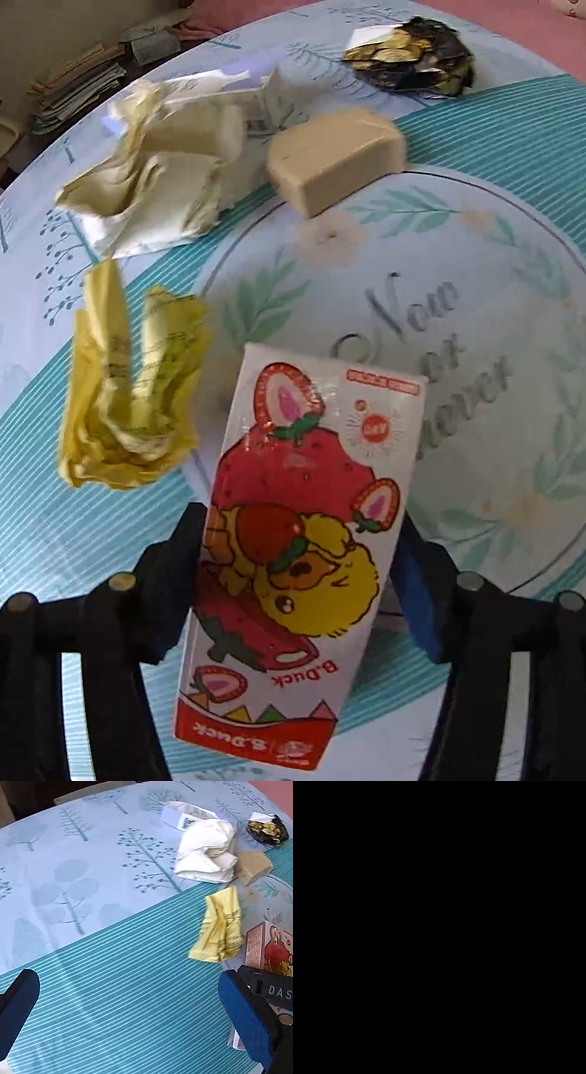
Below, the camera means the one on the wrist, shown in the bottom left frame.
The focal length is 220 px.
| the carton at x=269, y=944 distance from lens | 20.8 cm |
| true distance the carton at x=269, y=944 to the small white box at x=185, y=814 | 20.9 cm |
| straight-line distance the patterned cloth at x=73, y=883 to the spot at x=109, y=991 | 13.6 cm |
